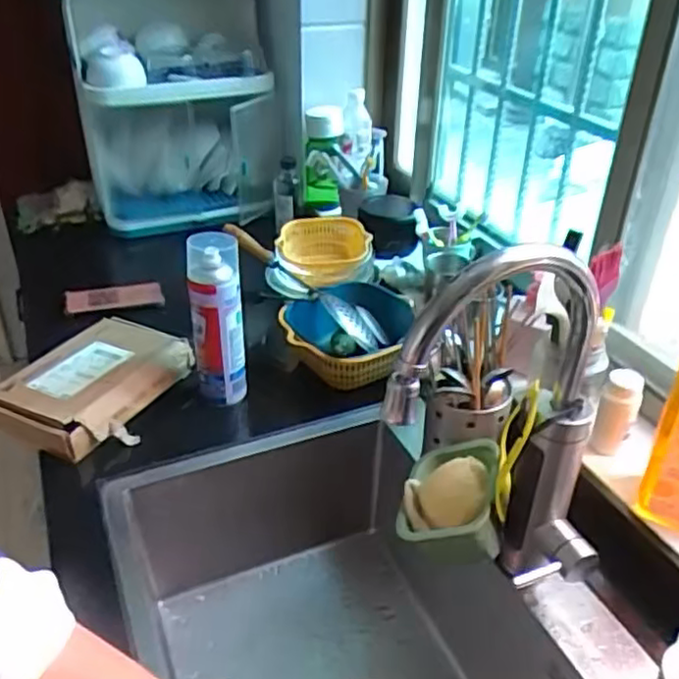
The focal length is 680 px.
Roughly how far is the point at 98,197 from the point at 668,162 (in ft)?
3.41

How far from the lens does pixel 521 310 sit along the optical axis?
894 mm

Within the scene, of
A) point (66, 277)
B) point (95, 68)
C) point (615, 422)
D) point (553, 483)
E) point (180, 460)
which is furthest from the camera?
point (66, 277)

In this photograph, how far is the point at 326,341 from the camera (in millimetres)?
995

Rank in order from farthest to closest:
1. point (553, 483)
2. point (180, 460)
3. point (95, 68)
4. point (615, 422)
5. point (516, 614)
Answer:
point (95, 68)
point (516, 614)
point (180, 460)
point (615, 422)
point (553, 483)

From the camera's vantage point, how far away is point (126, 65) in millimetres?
1273

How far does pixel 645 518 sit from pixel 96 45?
1158 millimetres

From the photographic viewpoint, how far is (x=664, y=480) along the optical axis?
685mm

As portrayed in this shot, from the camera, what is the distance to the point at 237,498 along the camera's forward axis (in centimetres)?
102.2

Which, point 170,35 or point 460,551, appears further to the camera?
point 170,35

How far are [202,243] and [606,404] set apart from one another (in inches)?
20.12

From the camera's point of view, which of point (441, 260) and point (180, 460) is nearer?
point (180, 460)

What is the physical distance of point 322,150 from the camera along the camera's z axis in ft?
4.07

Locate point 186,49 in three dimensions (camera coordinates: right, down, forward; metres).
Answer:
(-0.281, -0.533, 1.253)

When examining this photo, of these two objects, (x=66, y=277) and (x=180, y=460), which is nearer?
(x=180, y=460)

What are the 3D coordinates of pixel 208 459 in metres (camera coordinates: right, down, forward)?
(-0.165, 0.151, 0.856)

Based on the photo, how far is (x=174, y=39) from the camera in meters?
1.26

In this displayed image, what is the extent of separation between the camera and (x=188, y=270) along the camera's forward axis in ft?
2.76

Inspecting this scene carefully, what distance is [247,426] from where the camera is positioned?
3.039 ft

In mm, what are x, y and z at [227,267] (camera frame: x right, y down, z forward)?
(-139, -89, 842)

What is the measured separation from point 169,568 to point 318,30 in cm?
92.2

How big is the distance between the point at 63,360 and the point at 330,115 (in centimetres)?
64.2

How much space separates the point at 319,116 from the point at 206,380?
59.9cm
